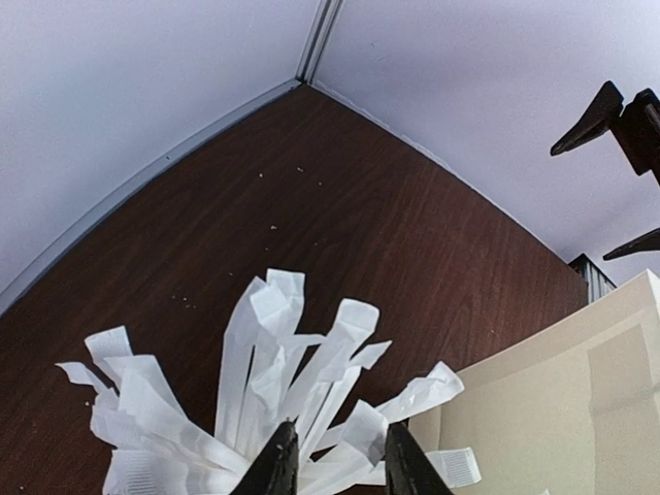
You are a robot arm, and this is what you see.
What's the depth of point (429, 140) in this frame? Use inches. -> Approx. 25.1 inches
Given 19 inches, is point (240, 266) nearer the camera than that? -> Yep
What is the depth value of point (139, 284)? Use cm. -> Approx. 31.4 centimetres
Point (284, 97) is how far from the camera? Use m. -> Approx. 0.564 metres
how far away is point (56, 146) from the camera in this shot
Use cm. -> Approx. 24.9 centimetres
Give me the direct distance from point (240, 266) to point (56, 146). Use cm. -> Approx. 23.7 centimetres
